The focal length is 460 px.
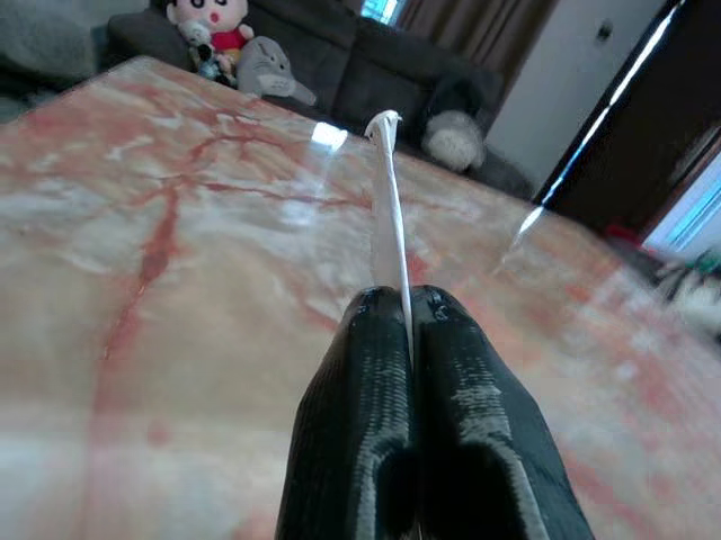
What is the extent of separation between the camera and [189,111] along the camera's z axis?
0.562 metres

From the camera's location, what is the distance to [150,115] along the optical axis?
1.649 feet

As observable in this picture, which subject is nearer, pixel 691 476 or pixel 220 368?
pixel 220 368

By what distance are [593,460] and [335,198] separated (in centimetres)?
35.1

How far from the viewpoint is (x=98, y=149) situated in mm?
396

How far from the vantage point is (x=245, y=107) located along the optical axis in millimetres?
666

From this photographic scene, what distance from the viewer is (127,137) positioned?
0.436 m

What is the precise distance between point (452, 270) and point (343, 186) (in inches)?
6.90

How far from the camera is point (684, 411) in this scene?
444 millimetres

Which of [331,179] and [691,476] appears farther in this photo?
[331,179]

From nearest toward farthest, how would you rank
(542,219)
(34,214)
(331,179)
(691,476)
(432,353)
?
(432,353) → (34,214) → (691,476) → (331,179) → (542,219)

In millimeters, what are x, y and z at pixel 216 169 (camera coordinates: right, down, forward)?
(-148, -97, 456)

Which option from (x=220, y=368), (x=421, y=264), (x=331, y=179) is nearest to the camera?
(x=220, y=368)

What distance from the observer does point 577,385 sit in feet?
1.301

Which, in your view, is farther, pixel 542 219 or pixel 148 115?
pixel 542 219

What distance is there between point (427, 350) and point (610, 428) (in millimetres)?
365

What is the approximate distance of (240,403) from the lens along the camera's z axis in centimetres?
23.8

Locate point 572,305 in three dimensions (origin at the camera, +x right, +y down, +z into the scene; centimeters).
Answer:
(25.4, 4.9, 55.1)

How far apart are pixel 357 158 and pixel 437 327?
0.638 meters

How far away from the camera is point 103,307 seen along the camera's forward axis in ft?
0.829

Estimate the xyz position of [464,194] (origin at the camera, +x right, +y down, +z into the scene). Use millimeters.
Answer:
(170, -122, 772)

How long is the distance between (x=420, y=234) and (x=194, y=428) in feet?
1.219

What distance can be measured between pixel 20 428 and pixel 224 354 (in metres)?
0.098
